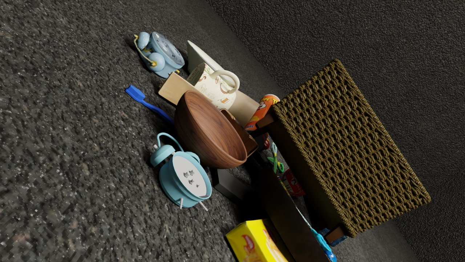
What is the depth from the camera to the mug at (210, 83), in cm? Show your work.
Edge pixels: (195, 67), (234, 101)
Real span across the view ≈ 11.2 cm
Span in pixels = √((234 - 195)² + (101 - 67)²) = 52 px
Focal length ≈ 330 px
Depth = focal length · real span / span in pixels = 330 · 11.2 / 52 = 71.1 cm
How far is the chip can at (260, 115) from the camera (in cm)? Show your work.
Edge pixels: (271, 94), (258, 149)
Real span across the view ≈ 15.1 cm
Span in pixels = √((271 - 258)² + (149 - 94)²) = 57 px
Depth = focal length · real span / span in pixels = 330 · 15.1 / 57 = 87.4 cm
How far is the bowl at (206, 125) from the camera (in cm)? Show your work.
Edge pixels: (179, 99), (243, 163)
Real span across the view ≈ 14.9 cm
Span in pixels = √((243 - 179)² + (163 - 99)²) = 91 px
Depth = focal length · real span / span in pixels = 330 · 14.9 / 91 = 54.0 cm
